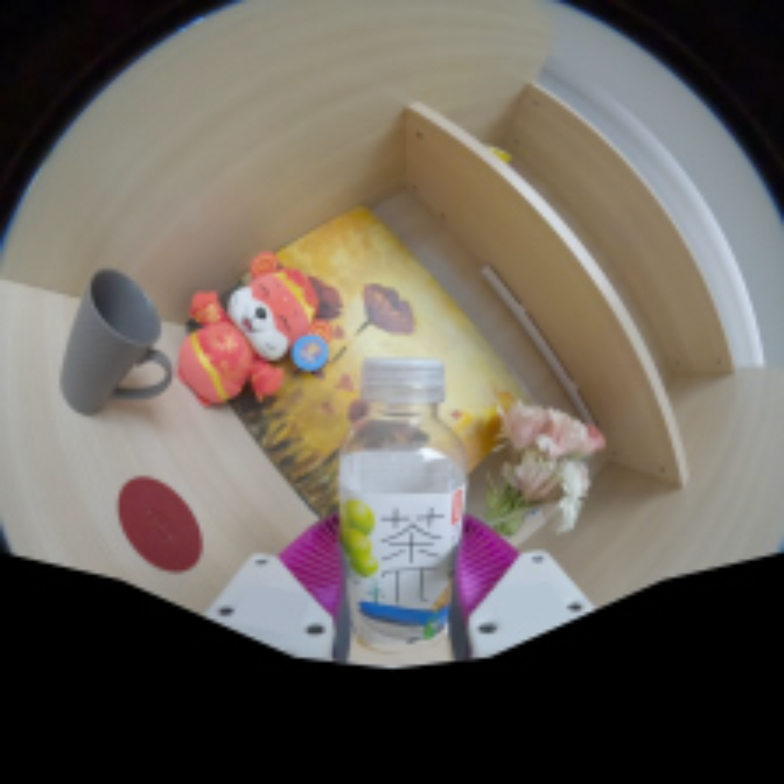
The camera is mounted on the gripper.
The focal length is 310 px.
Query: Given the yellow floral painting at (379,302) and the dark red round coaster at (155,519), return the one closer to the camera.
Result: Closer: the dark red round coaster
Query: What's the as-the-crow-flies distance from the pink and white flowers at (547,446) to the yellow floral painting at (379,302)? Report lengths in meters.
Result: roughly 0.339 m
